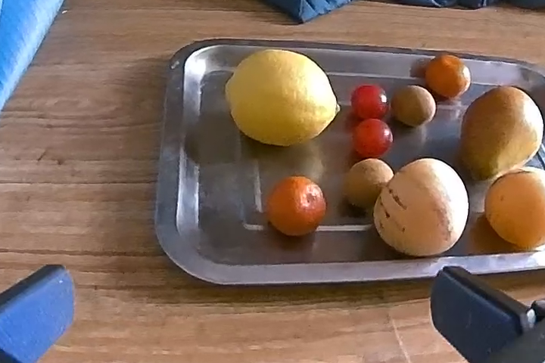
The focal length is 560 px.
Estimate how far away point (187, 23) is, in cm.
44.6
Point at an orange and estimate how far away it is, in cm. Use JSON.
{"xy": [521, 209], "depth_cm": 28.2}
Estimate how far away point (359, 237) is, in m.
0.293
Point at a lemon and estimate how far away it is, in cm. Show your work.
Location: (279, 97)
Opposite edges: (231, 118), (327, 78)
Apparent size = sqrt((327 - 231)^2 + (118 - 78)^2) = 104 px
True size ≈ 6.0 cm
Distance from the camera = focal length * true size / apparent size = 560 * 6.0 / 104 = 32.3 cm
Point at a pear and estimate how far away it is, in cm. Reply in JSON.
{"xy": [499, 132], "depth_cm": 31.0}
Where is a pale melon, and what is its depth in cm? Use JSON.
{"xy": [420, 206], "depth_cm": 26.1}
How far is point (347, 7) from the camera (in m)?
0.490
